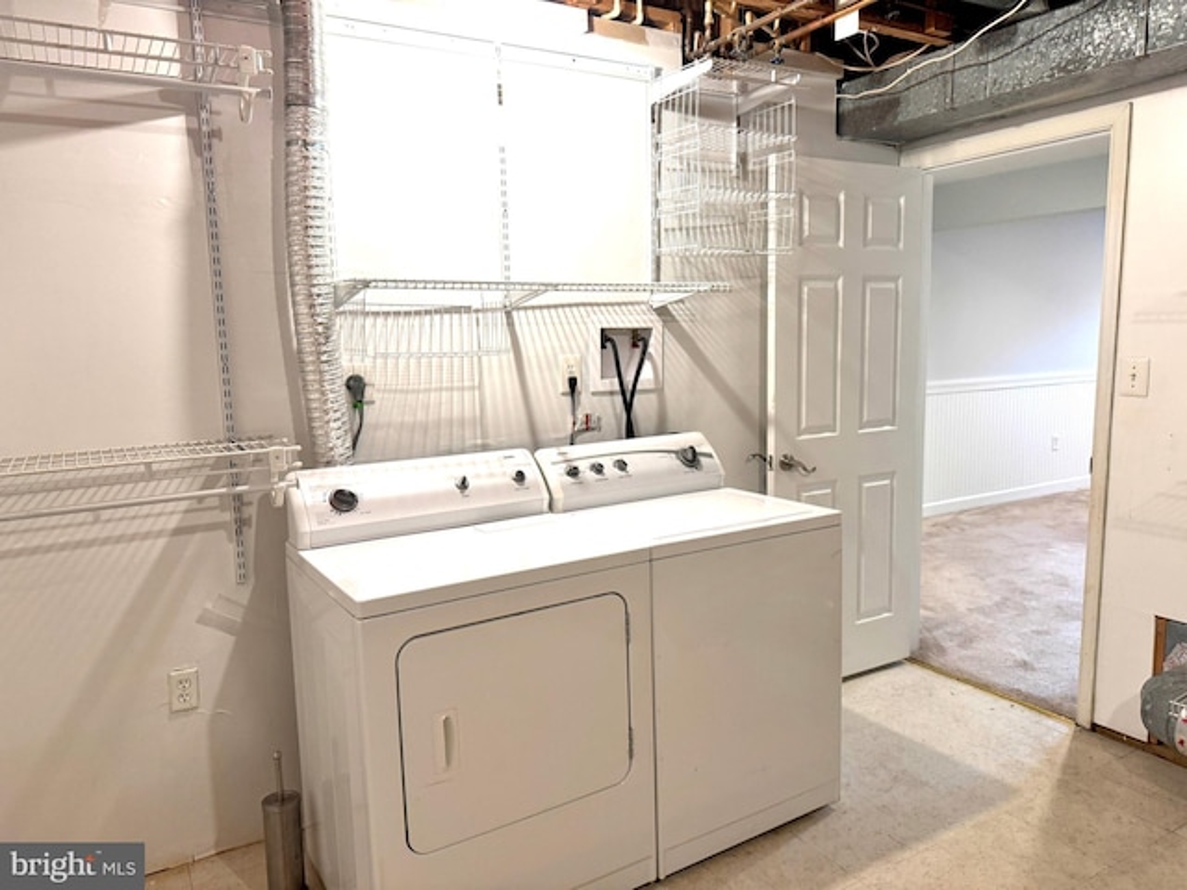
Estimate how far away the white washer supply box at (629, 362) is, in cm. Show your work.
Opposite edges: (588, 358), (661, 358)
Physical size ≈ 24.2 cm
Size in pixels = 661 − 588 = 73 px
Focal length ≈ 820 px
Depth = focal length × physical size / size in pixels = 820 × 24.2 / 73 = 271.8 cm
